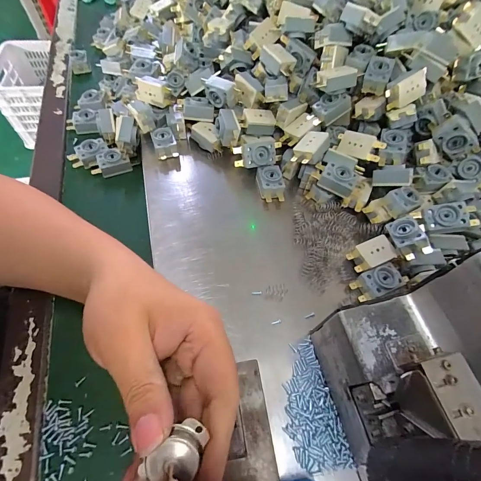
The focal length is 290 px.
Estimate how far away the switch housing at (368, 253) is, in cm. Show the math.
Edge pixels: (348, 260), (390, 242)
Real size: about 4.6 cm
Size in the image = sqrt((390 - 348)^2 + (260 - 242)^2) = 46 px
Distance from the camera = focal length * real size / size in the image = 290 * 4.6 / 46 = 29.0 cm
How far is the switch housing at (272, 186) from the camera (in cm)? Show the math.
Edge pixels: (270, 165), (270, 202)
Real size: about 4.3 cm
Size in the image = 202 - 165 = 37 px
Distance from the camera = focal length * real size / size in the image = 290 * 4.3 / 37 = 33.7 cm
